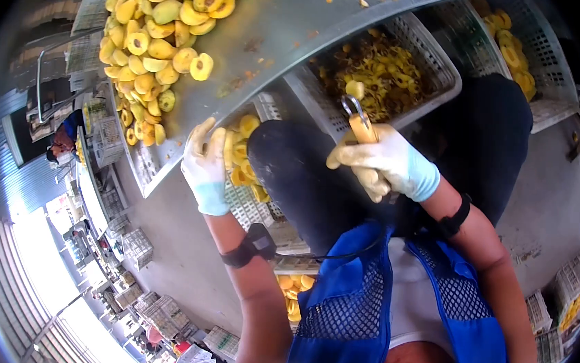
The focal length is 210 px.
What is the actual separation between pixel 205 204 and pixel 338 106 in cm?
55.5

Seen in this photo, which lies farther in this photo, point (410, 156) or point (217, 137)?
point (217, 137)

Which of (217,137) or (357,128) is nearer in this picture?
(357,128)

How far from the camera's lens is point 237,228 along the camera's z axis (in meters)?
0.361

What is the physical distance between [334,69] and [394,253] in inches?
24.51

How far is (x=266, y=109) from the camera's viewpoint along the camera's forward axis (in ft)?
1.888

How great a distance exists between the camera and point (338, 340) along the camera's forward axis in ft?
0.594

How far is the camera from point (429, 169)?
0.734ft

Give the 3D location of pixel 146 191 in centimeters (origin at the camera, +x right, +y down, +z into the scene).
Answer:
(-52.9, 3.0, 64.7)

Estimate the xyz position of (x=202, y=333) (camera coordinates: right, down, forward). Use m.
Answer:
(-1.342, 2.279, 2.366)

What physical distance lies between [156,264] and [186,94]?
2.611 m

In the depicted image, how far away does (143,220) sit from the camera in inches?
77.14

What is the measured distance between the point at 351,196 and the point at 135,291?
5.931 meters

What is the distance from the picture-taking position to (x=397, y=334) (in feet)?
0.509

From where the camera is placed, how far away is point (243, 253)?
1.128 feet

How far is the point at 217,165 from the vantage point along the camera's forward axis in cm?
30.3

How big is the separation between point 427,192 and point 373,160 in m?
0.090

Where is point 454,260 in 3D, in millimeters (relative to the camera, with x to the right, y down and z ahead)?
(211, 97, 195)

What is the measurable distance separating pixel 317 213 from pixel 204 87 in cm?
40.2

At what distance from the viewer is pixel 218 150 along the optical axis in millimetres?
308

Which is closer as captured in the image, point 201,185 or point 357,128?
point 357,128
